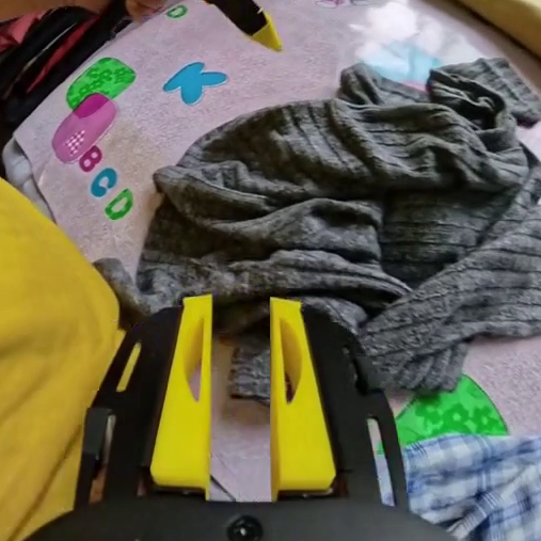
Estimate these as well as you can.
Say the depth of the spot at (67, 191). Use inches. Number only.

15.6

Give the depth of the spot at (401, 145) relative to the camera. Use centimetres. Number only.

25.5

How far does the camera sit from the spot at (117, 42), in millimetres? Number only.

506

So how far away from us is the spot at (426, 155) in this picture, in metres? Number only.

0.240

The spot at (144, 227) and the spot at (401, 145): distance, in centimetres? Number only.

29.9

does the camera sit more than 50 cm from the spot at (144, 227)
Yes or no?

no

